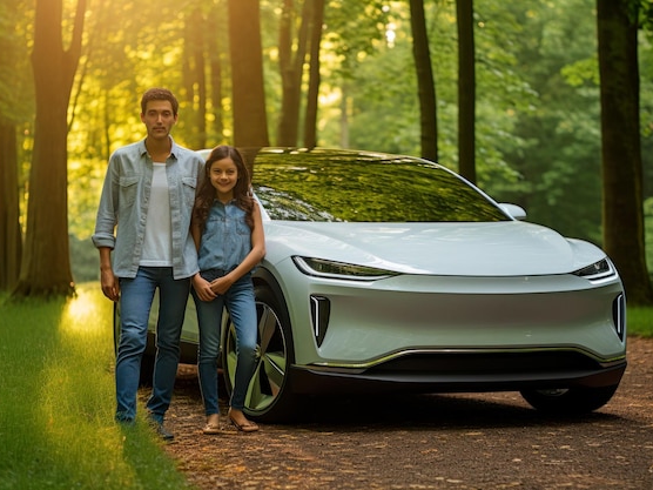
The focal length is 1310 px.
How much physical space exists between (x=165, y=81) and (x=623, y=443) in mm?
31181

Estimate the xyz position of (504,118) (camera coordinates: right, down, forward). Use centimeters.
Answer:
(648, -462, 4767)

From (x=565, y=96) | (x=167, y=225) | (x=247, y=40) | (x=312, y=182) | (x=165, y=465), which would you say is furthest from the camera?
(x=565, y=96)

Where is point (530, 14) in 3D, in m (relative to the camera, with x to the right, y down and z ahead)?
(7.90, -8.93, 50.73)

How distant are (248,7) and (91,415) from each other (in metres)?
10.9

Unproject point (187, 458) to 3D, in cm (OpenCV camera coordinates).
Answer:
(-68, 105, 645)

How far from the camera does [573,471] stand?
609 cm

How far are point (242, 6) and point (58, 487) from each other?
1284 cm

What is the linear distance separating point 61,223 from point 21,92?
24.0 ft

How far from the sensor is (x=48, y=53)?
19.2 metres

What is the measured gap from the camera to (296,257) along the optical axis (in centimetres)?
740

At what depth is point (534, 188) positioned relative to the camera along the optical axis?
2221 inches

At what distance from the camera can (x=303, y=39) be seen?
922 inches

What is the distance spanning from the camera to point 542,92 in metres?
54.2

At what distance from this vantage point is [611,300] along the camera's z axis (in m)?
7.70

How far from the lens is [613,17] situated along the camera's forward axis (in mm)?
18908

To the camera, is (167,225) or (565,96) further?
(565,96)

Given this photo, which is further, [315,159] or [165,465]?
[315,159]

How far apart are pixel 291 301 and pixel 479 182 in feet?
141

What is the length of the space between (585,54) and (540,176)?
6.22m

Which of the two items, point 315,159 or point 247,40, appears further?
point 247,40

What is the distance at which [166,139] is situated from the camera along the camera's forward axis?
6952 mm

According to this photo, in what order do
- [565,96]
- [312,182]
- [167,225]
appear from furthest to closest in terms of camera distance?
[565,96], [312,182], [167,225]
